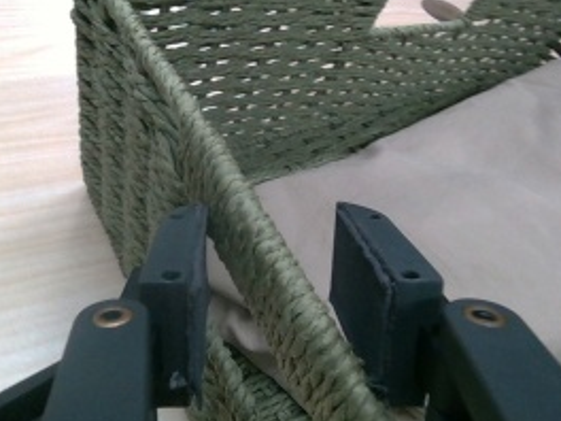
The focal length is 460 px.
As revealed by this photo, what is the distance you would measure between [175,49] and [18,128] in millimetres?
113

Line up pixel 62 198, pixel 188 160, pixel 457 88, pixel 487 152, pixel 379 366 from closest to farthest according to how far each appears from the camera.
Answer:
1. pixel 379 366
2. pixel 188 160
3. pixel 62 198
4. pixel 487 152
5. pixel 457 88

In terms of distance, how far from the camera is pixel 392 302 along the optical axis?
0.253 feet

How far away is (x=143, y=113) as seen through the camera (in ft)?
0.416

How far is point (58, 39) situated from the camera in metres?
0.287

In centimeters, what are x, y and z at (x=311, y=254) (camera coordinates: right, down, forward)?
(1.3, 1.9, 20.7)

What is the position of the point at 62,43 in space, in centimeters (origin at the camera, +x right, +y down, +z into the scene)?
(-14.2, -10.9, 28.6)

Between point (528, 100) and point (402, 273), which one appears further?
point (528, 100)

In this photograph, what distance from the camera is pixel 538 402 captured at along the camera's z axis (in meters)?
0.055

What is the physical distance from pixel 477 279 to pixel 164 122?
0.162 metres

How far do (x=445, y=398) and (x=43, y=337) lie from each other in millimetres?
163

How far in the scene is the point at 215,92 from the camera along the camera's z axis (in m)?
0.209

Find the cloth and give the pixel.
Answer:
(511,190)

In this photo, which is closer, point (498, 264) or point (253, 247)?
point (253, 247)

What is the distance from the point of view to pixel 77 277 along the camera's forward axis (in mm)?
197

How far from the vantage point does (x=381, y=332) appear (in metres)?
0.079

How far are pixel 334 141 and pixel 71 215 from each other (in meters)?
0.155

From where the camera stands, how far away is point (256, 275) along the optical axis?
0.286 ft
